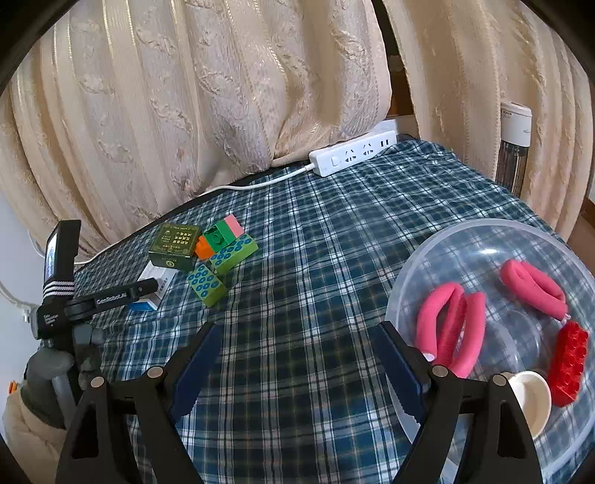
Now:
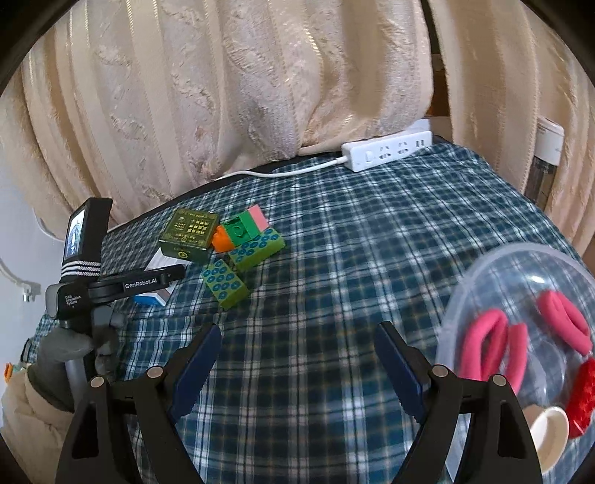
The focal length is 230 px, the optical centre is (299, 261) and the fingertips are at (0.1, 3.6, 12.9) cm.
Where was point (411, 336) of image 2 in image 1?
[369, 314]
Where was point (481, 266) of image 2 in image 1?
[433, 243]
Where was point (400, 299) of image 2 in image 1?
[358, 283]
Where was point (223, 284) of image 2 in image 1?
[204, 285]
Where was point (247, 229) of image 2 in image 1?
[224, 236]
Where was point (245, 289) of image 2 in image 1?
[224, 288]
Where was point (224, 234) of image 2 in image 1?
[205, 243]
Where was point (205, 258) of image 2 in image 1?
[190, 265]
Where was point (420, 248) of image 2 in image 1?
[378, 237]
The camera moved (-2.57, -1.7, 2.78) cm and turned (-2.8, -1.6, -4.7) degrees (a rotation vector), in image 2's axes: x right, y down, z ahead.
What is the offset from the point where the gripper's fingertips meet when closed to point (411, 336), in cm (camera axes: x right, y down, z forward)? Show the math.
Match in image 1: (369, 314)
Lens distortion: too large to triangulate
Depth by eye ≈ 15.1 cm
Right of the camera ≈ 8.4 cm
Down from the camera ≈ 5.6 cm
Offset = (right, down, depth) − fingertips = (8.4, 5.6, 15.1) − (0.1, 3.6, 12.9) = (8.3, 2.0, 2.2) cm
Would closing now pinch that exact spot? no
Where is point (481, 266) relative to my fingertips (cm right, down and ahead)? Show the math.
Match in image 1: (433, 243)
Lens distortion: too large to triangulate
Depth by eye ≈ 13.6 cm
Right of the camera ≈ 14.1 cm
Down from the camera ≈ 0.4 cm
Offset = (right, down, depth) − fingertips = (14.1, 0.4, 13.6) − (0.1, 3.6, 12.9) = (14.0, -3.2, 0.7) cm
Would closing now pinch that exact spot? no
